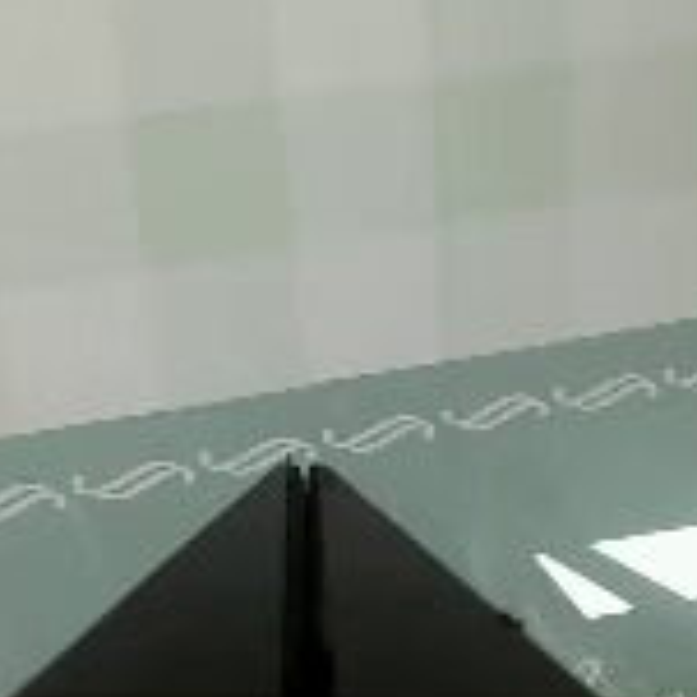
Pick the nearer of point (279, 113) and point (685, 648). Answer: point (279, 113)
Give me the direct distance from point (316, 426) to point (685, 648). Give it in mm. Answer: 153 mm
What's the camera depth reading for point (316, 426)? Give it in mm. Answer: 310 mm
